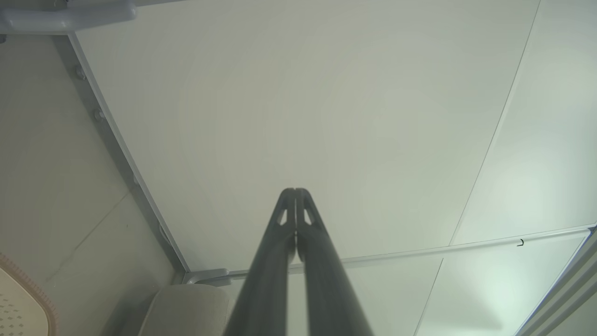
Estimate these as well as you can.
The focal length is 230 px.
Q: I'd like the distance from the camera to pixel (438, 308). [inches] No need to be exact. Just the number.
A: 43
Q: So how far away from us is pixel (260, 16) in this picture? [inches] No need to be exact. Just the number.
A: 18
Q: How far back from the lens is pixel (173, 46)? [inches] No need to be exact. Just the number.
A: 19
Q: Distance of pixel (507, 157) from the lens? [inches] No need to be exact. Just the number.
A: 26
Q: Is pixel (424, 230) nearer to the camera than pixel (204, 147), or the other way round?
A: pixel (204, 147)
